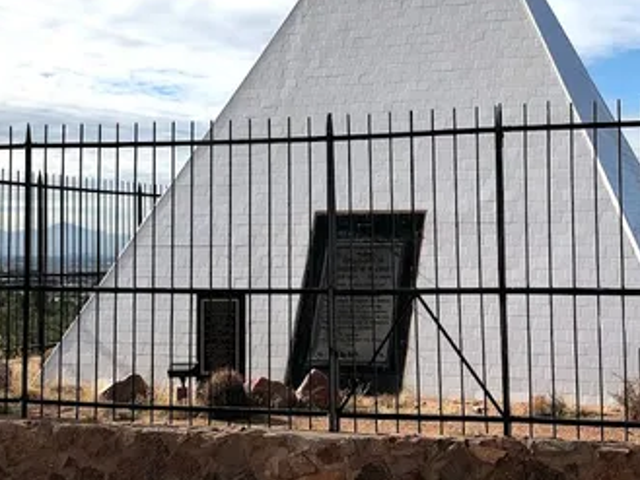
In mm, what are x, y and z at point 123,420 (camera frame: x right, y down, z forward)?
(-1408, 1296, 9010)

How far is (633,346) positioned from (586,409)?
3.83 feet

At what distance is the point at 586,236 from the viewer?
1166cm

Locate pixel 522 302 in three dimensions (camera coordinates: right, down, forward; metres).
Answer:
(2.03, 0.62, 12.46)

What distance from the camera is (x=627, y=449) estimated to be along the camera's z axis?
743cm

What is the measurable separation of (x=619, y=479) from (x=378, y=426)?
1881 millimetres

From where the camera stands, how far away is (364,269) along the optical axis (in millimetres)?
12384

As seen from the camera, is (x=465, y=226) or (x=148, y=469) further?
(x=465, y=226)

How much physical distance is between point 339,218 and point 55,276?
4414 millimetres

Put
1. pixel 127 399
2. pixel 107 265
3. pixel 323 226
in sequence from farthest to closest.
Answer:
pixel 107 265 > pixel 323 226 > pixel 127 399

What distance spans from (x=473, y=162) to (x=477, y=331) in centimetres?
176

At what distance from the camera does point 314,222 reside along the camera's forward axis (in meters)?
13.0

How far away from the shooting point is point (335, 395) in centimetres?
811

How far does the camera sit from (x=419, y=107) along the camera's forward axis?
12981mm

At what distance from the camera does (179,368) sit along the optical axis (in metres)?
12.0

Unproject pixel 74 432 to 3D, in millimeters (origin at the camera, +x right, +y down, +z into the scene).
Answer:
(-1698, 1334, 8721)

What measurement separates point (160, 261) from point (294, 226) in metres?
1.58

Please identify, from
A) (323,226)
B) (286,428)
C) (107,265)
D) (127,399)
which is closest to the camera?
(286,428)

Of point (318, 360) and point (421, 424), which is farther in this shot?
point (318, 360)

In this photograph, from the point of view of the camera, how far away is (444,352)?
1194cm

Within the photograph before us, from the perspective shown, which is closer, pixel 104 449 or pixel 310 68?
pixel 104 449

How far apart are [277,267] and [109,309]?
2064mm

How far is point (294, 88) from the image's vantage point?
13.6 metres
